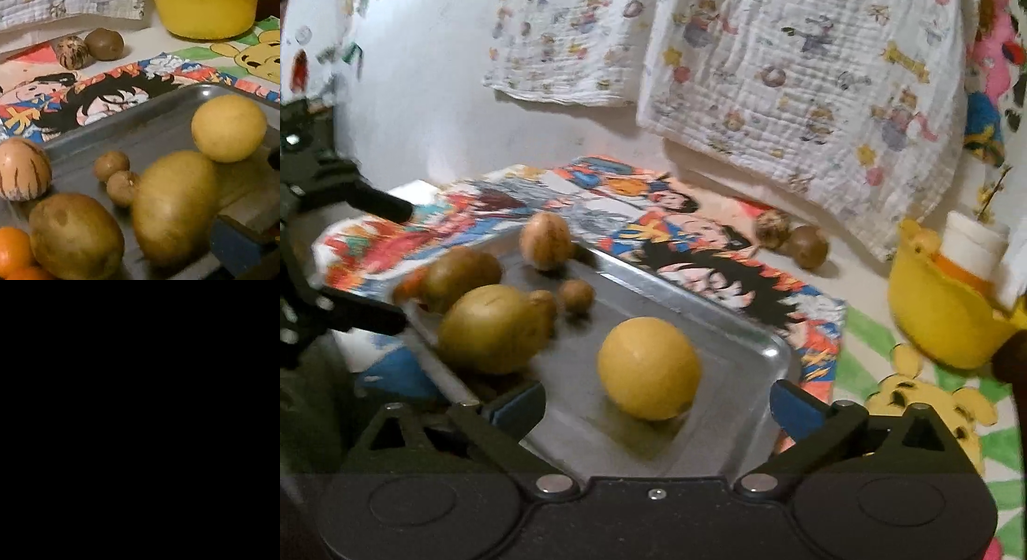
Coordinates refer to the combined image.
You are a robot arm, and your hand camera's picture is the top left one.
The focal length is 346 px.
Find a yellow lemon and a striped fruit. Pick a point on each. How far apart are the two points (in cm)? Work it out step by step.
Yellow lemon: at (229, 121), depth: about 24.7 cm
Striped fruit: at (19, 168), depth: about 25.8 cm
Gap across the image: about 16.3 cm
Depth gap = 25.8 - 24.7 = 1.1 cm
Distance = sqrt(gap across the image^2 + depth gap^2) = sqrt(16.3^2 + 1.1^2) = 16.3 cm
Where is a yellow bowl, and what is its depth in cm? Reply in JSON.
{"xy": [206, 9], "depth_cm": 48.2}
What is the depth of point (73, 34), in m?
0.590
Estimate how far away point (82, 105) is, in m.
0.408
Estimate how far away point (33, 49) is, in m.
0.569
